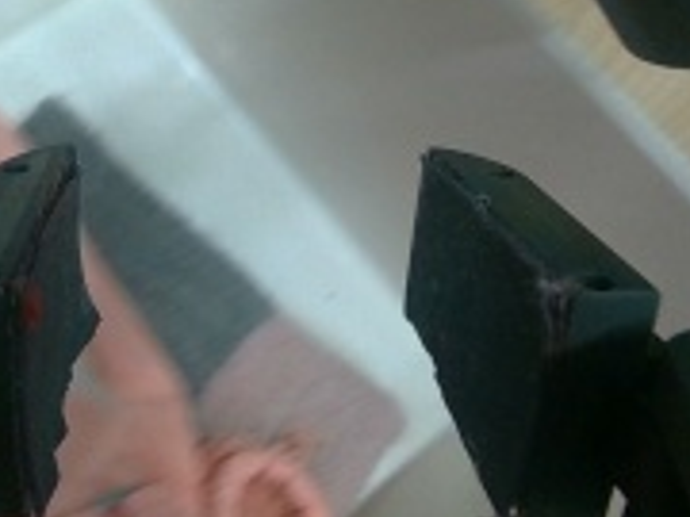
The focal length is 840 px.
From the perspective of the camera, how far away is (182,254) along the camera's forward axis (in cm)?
27.0

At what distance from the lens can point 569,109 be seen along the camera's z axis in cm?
18.1

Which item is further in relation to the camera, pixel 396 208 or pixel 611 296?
pixel 396 208

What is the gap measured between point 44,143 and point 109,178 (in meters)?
0.03

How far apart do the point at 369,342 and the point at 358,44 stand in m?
0.10

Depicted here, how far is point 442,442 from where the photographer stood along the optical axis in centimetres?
27.9

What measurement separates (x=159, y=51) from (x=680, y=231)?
0.18m

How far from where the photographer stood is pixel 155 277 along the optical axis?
0.869 ft

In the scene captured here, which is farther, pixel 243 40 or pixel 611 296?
pixel 243 40

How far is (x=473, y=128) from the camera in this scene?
8.19 inches

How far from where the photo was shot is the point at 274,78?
10.48 inches

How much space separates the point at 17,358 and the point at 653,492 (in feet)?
0.19

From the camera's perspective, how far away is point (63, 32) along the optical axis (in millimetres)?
280

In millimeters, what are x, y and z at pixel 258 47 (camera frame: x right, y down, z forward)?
(-27, -67, 260)

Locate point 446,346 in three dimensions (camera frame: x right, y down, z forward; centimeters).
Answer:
(1.1, 1.0, 10.1)

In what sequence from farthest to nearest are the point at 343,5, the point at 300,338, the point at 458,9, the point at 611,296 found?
the point at 300,338 > the point at 343,5 > the point at 458,9 > the point at 611,296

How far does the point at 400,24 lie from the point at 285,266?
0.10 meters

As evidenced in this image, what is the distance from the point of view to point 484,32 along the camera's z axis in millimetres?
185

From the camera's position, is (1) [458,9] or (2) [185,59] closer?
(1) [458,9]

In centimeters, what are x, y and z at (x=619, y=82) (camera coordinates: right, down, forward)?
(10.0, -6.7, 33.2)

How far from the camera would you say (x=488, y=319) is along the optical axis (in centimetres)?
9.1

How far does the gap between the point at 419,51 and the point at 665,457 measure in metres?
0.14

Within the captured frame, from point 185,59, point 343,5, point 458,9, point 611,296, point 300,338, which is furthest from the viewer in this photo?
point 185,59
